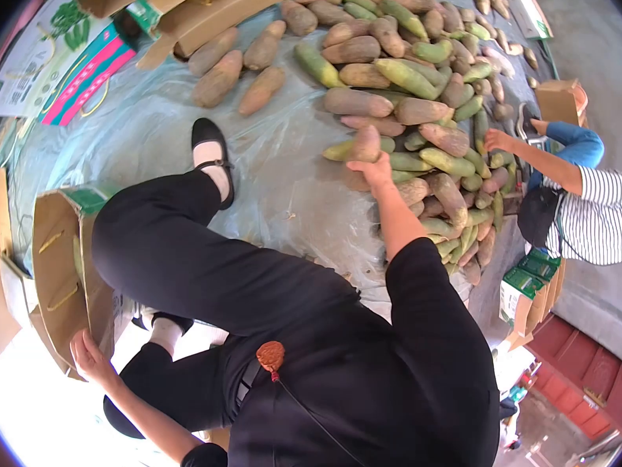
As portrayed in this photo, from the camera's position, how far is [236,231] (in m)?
0.640

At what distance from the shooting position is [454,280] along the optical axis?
2.969ft

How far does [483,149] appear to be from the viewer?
682mm

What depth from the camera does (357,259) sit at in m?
0.751

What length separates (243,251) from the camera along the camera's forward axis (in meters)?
0.305

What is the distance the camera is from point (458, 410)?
4.35 inches

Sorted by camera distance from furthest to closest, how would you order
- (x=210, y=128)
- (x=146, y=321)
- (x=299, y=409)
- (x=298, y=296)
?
1. (x=146, y=321)
2. (x=210, y=128)
3. (x=298, y=296)
4. (x=299, y=409)

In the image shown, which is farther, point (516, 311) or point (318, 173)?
point (516, 311)

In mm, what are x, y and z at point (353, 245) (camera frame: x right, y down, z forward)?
(129, 36, 732)

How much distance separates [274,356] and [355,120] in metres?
0.579

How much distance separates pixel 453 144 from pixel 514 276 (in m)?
0.952

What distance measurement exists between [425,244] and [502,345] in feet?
6.639

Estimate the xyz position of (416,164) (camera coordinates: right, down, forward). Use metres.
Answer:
(0.305, -0.199, 0.634)

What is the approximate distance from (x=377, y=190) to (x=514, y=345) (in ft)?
7.133

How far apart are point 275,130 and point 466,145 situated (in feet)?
1.750

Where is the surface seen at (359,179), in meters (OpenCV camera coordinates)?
(0.113, -0.127, 0.548)

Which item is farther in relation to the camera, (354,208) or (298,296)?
(354,208)

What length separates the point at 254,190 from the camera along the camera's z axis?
62.1cm

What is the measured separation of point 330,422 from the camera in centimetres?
15.4

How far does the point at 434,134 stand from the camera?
20.96 inches

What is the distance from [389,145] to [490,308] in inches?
45.28

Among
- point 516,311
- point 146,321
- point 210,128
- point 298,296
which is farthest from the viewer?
point 516,311

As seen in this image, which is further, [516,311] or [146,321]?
[516,311]
